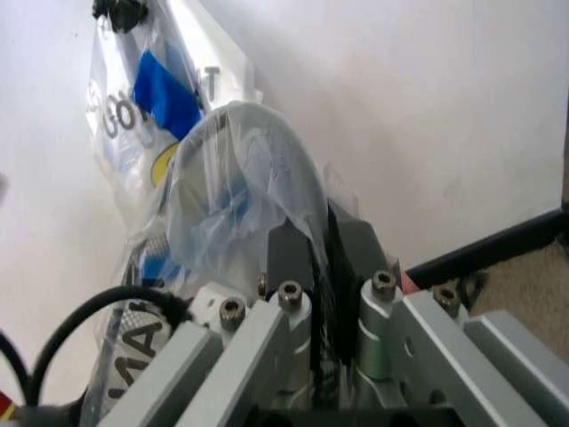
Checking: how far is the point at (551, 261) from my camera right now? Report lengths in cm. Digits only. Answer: 50
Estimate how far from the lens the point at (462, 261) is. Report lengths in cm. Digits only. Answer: 54
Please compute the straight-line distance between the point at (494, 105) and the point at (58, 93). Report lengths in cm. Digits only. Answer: 65
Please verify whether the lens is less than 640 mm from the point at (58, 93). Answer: Yes
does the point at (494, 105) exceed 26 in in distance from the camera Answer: No
